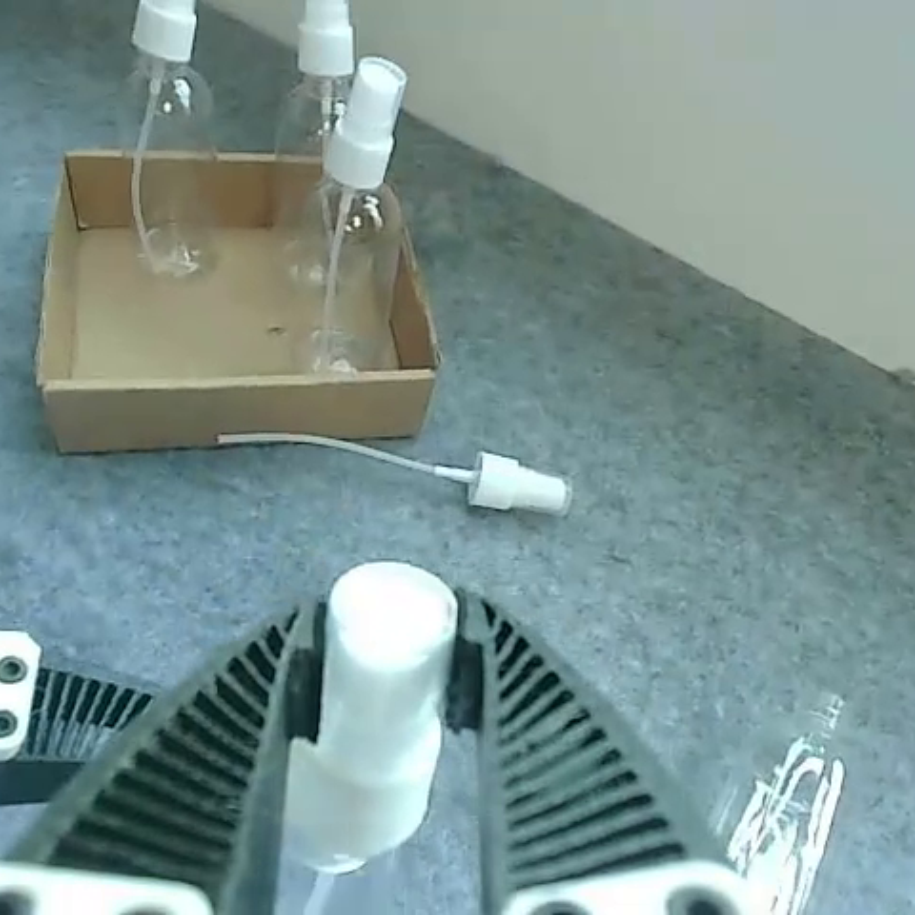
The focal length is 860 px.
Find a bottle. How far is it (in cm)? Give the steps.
Location: (166, 100)
Edges: (121, 138), (210, 138)
Apparent span = 210 − 121 = 89 px
Physical span ≈ 3.7 cm
Distance from the camera = focal length × physical span / apparent span = 860 × 3.7 / 89 = 35.8 cm
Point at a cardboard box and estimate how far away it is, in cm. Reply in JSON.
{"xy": [149, 361], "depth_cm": 38.2}
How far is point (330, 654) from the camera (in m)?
0.125
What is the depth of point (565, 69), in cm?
47.0
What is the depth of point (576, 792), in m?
0.089
